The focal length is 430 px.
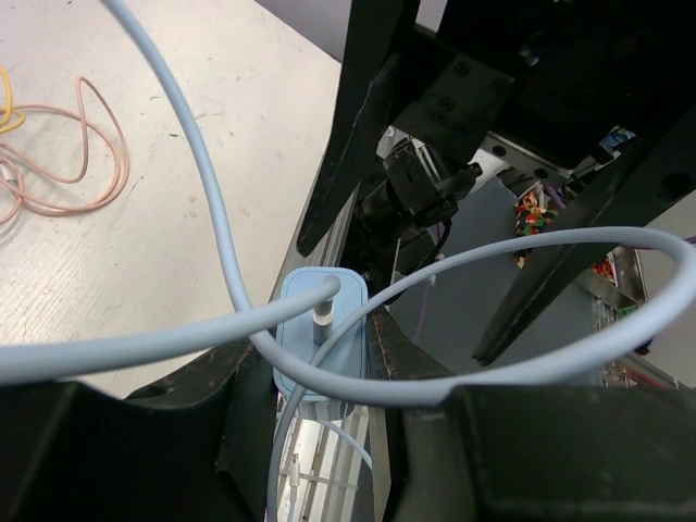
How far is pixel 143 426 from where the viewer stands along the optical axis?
0.046m

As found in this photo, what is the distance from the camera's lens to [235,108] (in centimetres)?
48.3

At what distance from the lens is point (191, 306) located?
1.227 ft

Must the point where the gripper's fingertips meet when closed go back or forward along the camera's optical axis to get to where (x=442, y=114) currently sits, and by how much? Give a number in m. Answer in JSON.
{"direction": "forward", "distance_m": 0.025}

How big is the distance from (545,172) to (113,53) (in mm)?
436

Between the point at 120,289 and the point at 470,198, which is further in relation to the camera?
the point at 470,198

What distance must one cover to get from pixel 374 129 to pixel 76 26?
1.362 ft

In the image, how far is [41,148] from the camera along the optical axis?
0.355 metres

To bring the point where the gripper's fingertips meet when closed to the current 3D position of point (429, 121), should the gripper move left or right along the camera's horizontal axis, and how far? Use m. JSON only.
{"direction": "right", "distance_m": 0.043}

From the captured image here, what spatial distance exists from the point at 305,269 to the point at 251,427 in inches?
2.43

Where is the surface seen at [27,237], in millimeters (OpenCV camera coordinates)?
(-241, -21, 325)

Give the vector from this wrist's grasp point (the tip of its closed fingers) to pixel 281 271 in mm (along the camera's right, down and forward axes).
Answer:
(-55, -10, 287)

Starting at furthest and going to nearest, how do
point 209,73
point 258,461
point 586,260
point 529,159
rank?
point 209,73, point 529,159, point 586,260, point 258,461

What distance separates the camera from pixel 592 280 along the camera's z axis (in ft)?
2.411

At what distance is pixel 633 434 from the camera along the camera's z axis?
0.032 meters

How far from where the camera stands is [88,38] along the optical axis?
0.417 metres

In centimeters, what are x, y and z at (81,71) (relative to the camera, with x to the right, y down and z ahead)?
(-24.5, -18.4, 40.0)

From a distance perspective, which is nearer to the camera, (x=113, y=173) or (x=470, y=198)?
(x=113, y=173)

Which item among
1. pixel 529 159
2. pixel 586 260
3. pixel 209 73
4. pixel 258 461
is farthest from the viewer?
pixel 209 73

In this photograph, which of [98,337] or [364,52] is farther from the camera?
[98,337]

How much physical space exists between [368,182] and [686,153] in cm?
42.4

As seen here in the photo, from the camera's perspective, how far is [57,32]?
1.318 ft

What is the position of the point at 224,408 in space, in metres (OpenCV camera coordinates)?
(-0.019, 0.023, 0.069)

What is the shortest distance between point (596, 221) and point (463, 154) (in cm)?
7.1

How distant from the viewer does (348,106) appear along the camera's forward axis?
0.144 metres

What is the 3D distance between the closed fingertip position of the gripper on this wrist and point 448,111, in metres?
0.095
